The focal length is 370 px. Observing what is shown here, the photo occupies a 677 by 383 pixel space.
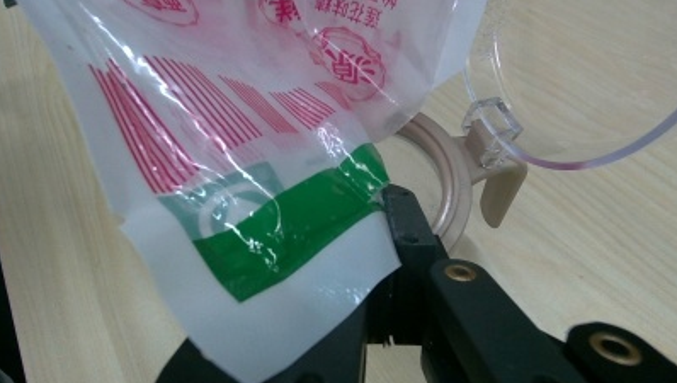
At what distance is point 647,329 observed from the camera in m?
0.180

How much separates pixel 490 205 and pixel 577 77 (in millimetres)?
165

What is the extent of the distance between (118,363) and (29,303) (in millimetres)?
72

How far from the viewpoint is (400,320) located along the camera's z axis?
0.251ft

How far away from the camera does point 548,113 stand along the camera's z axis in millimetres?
253

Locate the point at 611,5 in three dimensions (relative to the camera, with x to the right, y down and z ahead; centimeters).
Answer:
(23.0, -15.6, 30.5)

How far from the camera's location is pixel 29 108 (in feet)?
1.000

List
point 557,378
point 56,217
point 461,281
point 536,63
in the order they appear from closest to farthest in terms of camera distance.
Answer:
point 557,378 < point 461,281 < point 56,217 < point 536,63

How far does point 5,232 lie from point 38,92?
0.134m

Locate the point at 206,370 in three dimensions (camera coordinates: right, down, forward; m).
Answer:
(-0.019, 0.026, 0.053)

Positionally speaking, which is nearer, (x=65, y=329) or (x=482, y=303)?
(x=482, y=303)

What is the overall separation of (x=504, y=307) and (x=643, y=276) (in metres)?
0.190

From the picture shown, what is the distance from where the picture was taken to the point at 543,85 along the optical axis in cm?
26.6

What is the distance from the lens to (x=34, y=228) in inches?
9.63

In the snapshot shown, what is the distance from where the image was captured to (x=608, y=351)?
54 millimetres

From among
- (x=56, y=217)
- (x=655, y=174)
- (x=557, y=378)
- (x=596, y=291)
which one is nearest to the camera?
(x=557, y=378)

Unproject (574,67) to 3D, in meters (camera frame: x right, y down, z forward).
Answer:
(0.177, -0.093, 0.273)

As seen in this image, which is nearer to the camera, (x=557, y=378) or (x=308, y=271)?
(x=557, y=378)

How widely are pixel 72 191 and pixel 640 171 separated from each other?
0.373 meters

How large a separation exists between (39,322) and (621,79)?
16.14 inches

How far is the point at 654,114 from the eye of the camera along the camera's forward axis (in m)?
0.244

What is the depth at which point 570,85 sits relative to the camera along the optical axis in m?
0.264

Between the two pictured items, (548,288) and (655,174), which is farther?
(655,174)
